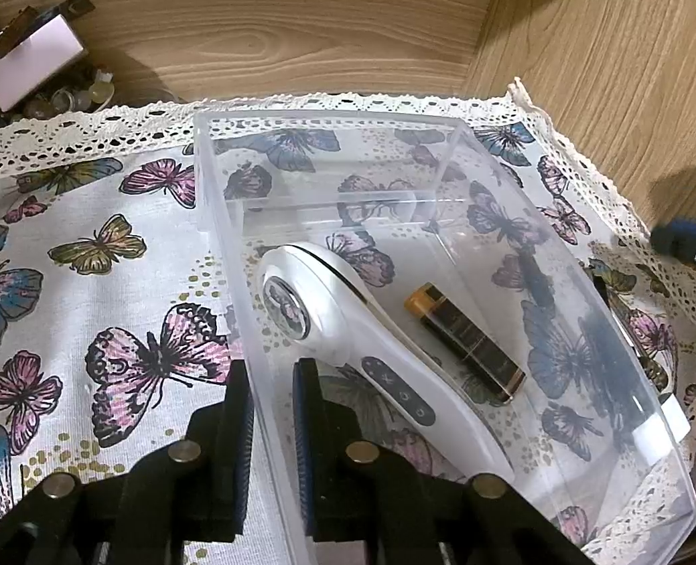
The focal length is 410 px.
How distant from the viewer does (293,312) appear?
17.3cm

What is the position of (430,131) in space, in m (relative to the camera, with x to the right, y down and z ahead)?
(0.052, -0.089, 0.232)

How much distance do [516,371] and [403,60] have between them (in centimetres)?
36.0

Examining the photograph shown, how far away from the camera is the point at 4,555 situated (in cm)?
3.8

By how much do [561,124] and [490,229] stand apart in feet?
0.758

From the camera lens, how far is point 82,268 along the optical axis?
18.8 cm

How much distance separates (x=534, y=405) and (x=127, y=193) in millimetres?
276

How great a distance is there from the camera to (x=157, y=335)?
17.9 cm

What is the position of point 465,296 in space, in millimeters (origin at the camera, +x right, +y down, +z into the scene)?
(73, 9, 249)

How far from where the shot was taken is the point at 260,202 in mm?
235

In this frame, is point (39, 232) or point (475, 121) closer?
point (39, 232)

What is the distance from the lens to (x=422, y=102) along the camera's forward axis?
1.206ft

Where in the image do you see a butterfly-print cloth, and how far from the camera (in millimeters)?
[39, 272], 177 millimeters

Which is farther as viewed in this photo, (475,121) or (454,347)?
(475,121)

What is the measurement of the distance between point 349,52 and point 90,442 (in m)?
0.403

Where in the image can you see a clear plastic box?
[442, 151]

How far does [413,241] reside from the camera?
10.59 inches

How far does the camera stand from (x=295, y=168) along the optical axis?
0.223 metres

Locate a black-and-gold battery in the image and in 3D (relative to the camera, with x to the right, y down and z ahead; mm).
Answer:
[466, 344], at (63, 32, 208)

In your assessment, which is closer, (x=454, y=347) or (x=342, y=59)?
(x=454, y=347)
